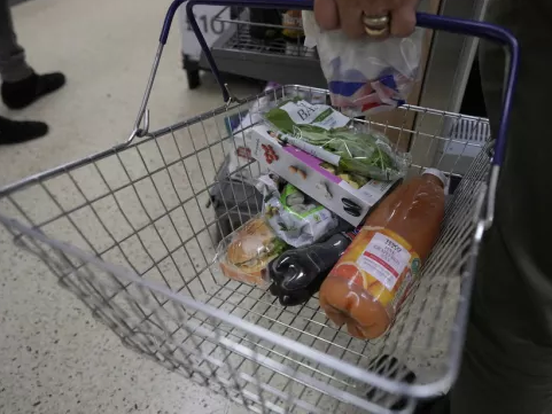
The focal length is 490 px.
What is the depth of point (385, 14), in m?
0.467
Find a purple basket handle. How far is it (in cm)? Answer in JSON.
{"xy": [308, 4], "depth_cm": 50.4}
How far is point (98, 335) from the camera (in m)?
0.913
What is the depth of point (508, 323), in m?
0.531
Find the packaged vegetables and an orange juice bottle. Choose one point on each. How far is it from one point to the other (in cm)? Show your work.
Packaged vegetables: at (336, 140), depth ≈ 73.1 cm
Orange juice bottle: at (386, 257), depth ≈ 58.9 cm
Difference in the image plane ≈ 16.2 cm
Depth difference = 73.1 - 58.9 = 14.2 cm
Distance = √(difference in the image plane² + depth difference²) = √(16.2² + 14.2²) = 21.5 cm
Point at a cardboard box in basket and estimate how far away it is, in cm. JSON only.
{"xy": [315, 176], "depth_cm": 69.8}
